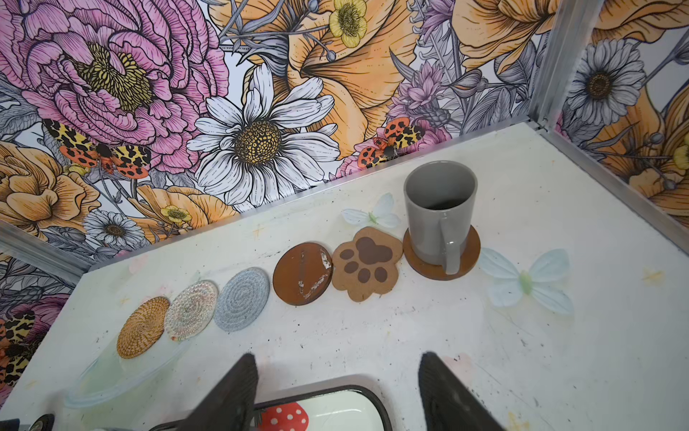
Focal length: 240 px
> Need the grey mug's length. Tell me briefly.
Looks like 13.3cm.
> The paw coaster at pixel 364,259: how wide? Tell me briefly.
Best guess: 11.6cm.
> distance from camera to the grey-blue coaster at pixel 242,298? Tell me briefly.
The camera is 42.9cm from the grey-blue coaster at pixel 242,298.
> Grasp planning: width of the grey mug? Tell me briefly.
I'd estimate 7.5cm.
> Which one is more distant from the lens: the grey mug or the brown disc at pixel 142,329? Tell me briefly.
Looks like the brown disc.
